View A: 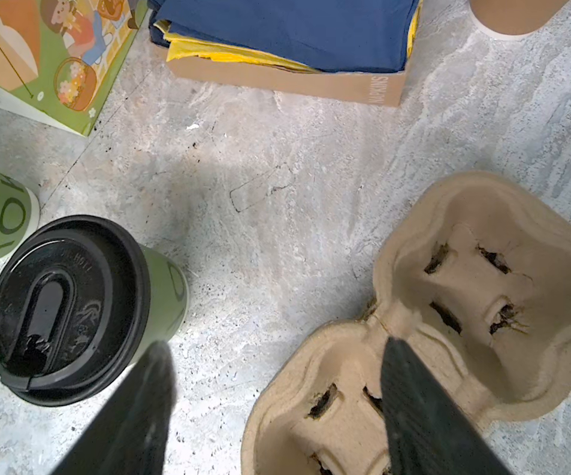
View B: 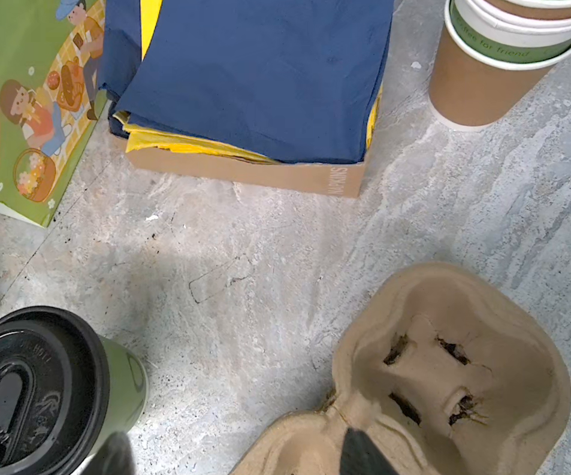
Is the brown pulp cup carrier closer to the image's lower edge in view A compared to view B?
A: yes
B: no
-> B
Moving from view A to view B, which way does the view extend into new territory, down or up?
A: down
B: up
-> B
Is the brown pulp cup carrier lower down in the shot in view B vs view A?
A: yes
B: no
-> A
